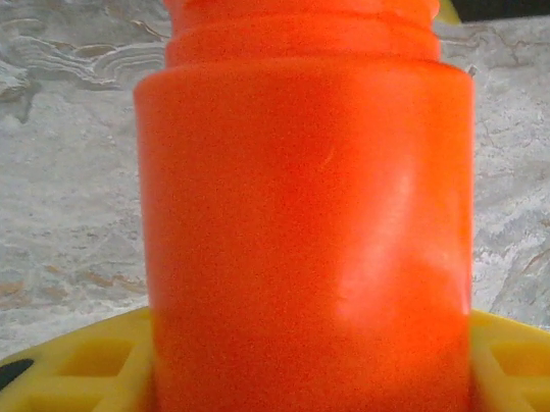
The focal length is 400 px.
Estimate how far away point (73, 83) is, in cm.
17.6
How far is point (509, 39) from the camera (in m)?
0.289
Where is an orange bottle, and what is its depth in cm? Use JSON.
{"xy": [304, 211], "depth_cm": 5.1}
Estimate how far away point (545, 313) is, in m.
0.267
